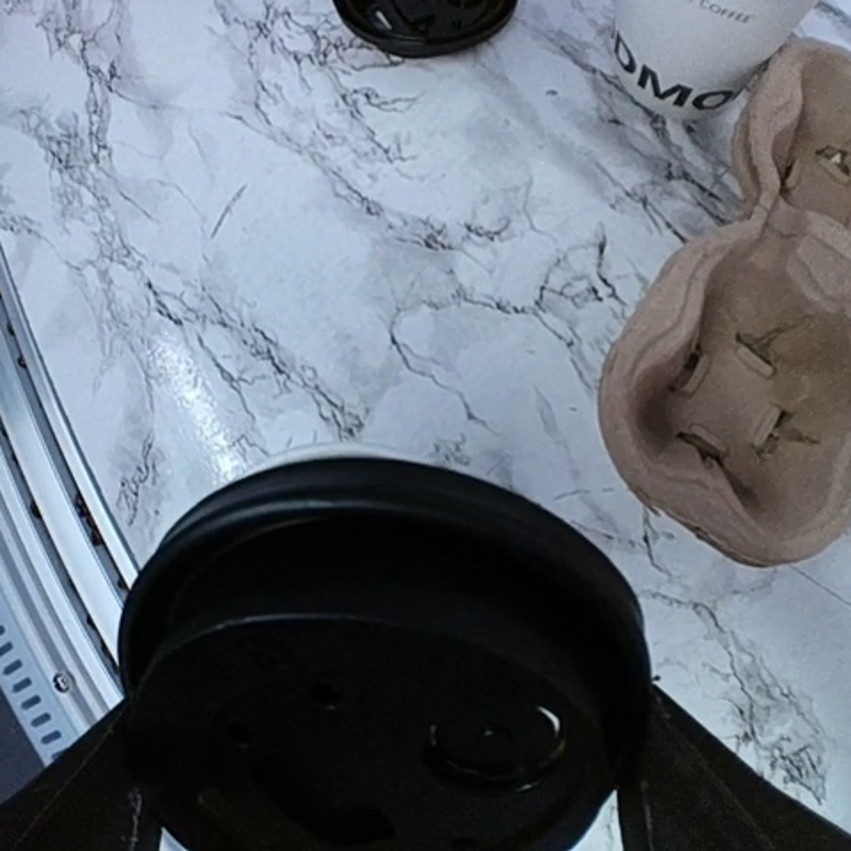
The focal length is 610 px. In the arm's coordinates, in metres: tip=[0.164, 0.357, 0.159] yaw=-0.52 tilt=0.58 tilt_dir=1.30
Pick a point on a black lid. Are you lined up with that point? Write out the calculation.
Black lid: at (405, 27)
Spot straight below the gripper: (391, 730)
Error right in the picture ≈ -0.008 m (measured in the arm's xy plane; from this camera angle, the point appears right of the landing spot)
Error up in the picture ≈ 0.256 m
Picture right, in the arm's axes = (cos(yaw), sin(yaw)) = (cos(-0.52), sin(-0.52)) = (0.868, -0.497)
Picture up, in the arm's axes = (-sin(yaw), cos(yaw)) = (0.497, 0.868)
Move = error right * picture right + error up * picture up = -0.008 * (0.868, -0.497) + 0.256 * (0.497, 0.868) = (0.120, 0.226) m
New position = tip + move = (0.164, 0.357) + (0.120, 0.226) = (0.284, 0.583) m
Length of the move = sqrt(0.120^2 + 0.226^2) = 0.256 m
Lined up (within 0.02 m)? 0.256 >= 0.02, so no
